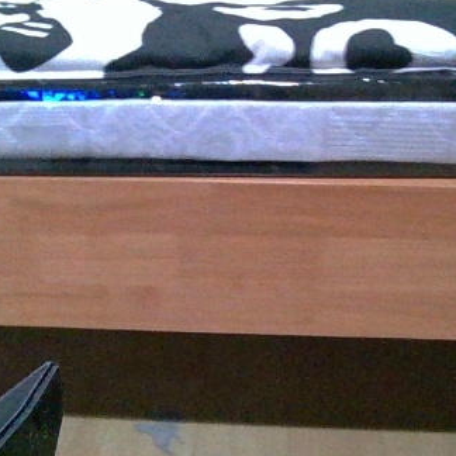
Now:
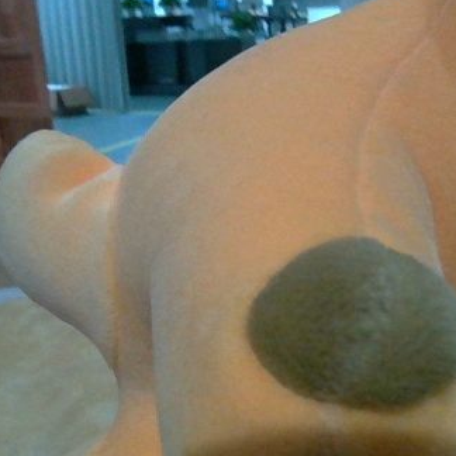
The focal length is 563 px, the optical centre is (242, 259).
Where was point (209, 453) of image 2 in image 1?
moved
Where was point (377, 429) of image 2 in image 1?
moved
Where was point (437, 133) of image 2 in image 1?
out of view
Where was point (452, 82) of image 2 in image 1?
out of view
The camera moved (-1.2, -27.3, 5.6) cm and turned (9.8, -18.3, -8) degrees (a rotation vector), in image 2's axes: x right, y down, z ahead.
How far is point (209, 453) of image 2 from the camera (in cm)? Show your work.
In image 1: it moved, so can't triangulate
Depth by eye ≈ 6.8 cm
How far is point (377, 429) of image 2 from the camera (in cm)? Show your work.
In image 1: it moved, so can't triangulate
Depth by eye ≈ 6.3 cm
